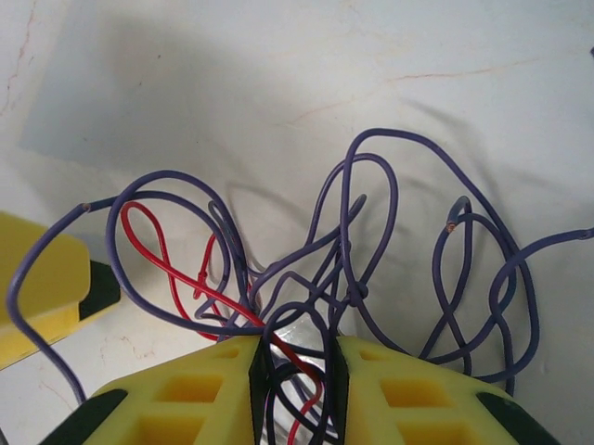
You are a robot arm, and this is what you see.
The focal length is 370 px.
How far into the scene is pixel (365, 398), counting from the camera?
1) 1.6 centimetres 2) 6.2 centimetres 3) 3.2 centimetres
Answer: 2)
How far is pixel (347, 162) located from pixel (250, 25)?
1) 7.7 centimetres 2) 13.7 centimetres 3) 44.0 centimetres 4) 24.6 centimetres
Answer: 1)
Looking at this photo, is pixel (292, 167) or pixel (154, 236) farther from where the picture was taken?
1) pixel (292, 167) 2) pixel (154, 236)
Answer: 2)
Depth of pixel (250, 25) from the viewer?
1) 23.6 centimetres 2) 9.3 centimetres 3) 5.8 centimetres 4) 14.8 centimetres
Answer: 4)
